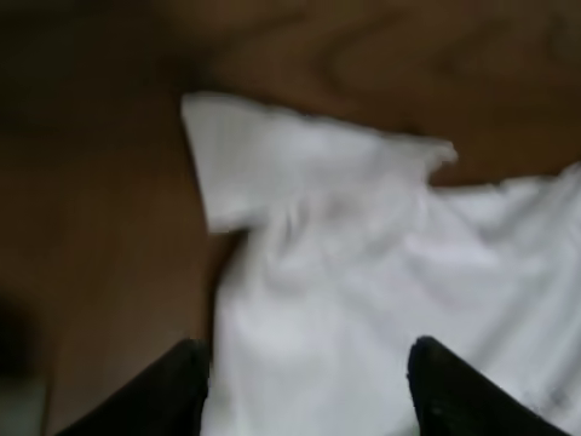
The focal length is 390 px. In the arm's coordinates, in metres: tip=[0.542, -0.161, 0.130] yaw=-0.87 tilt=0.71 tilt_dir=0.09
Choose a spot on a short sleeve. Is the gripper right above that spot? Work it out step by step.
Short sleeve: pixel (295, 170)
Going straight down, the gripper lands at: (199, 303)
Error right in the picture ≈ 0.055 m
Error up in the picture ≈ 0.079 m
Picture right, in the arm's axes = (cos(yaw), sin(yaw)) = (cos(-0.87), sin(-0.87)) = (0.645, -0.764)
Picture up, in the arm's axes = (-sin(yaw), cos(yaw)) = (0.764, 0.645)
Move = error right × picture right + error up × picture up = 0.055 × (0.645, -0.764) + 0.079 × (0.764, 0.645) = (0.096, 0.009) m
Target = tip + move = (0.542, -0.161) + (0.096, 0.009) = (0.638, -0.152) m
Length of the move = √(0.096² + 0.009²) = 0.096 m
Lined up (within 0.02 m)? 0.096 ≥ 0.02, so no
